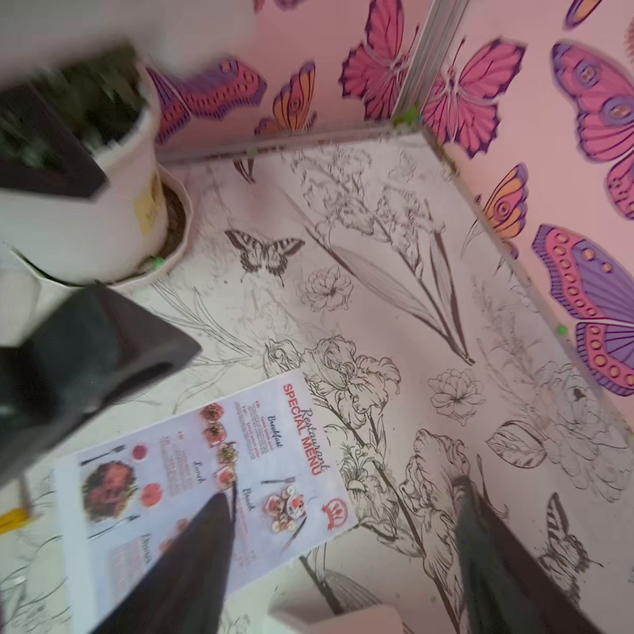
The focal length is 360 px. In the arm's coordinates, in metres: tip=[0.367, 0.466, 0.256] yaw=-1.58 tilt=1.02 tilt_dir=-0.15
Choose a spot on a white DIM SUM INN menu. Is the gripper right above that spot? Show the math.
White DIM SUM INN menu: at (136, 485)
Spot straight below the gripper: (278, 530)
Offset right in the picture ≈ -0.116 m
Offset up in the picture ≈ 0.027 m
Picture right, in the arm's axes = (cos(yaw), sin(yaw)) = (cos(-1.58), sin(-1.58)) = (-0.009, -1.000)
Picture up, in the arm's axes = (-sin(yaw), cos(yaw)) = (1.000, -0.009)
Move = offset right × picture right + offset up × picture up = -0.116 × (-0.009, -1.000) + 0.027 × (1.000, -0.009) = (0.028, 0.116) m
New position = tip + move = (0.367, 0.466) + (0.028, 0.116) = (0.395, 0.582) m
Distance to move = √(0.028² + 0.116²) = 0.119 m
Lined up (within 0.02 m)? 0.119 ≥ 0.02, so no
